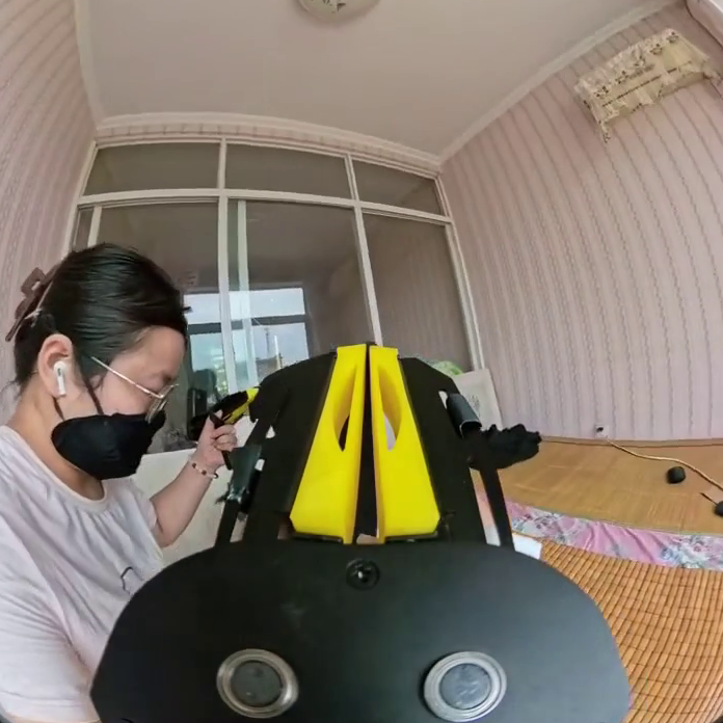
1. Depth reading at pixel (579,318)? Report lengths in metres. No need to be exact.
1.5 m from the camera.
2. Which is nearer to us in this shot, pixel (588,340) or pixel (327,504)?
Looks like pixel (327,504).
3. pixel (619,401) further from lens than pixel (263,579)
yes
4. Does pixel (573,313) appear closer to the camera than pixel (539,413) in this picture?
yes
